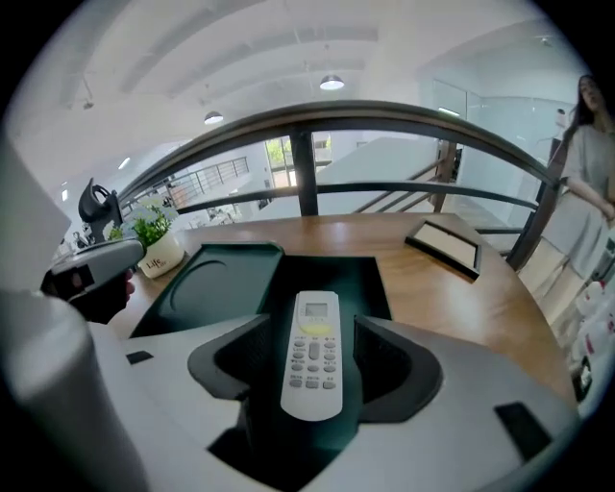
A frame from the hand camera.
Out of the dark green container at (x=374, y=280) and the point at (x=390, y=219), closest to the camera is the dark green container at (x=374, y=280).
In camera coordinates, the point at (x=428, y=154) has a depth of 138.6 centimetres.
Measured from the camera, the point at (x=365, y=233) is 31.0 centimetres away.
Between the point at (x=356, y=112) and the point at (x=262, y=282), the greater distance from the camera belongs to the point at (x=356, y=112).
The estimated depth of the point at (x=435, y=245) from the camera is 23.2 centimetres.
The estimated depth of the point at (x=393, y=283) from the camera is 19.8 centimetres.
